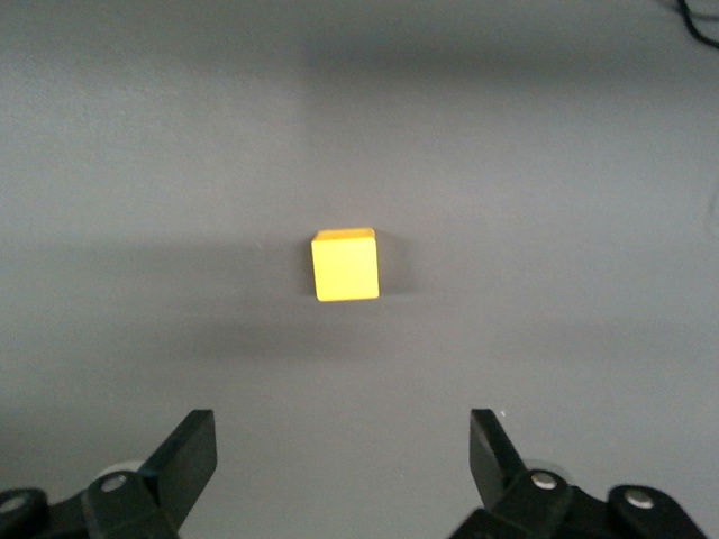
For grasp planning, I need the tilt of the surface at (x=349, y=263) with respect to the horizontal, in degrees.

3 degrees

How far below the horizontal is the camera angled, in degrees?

75 degrees

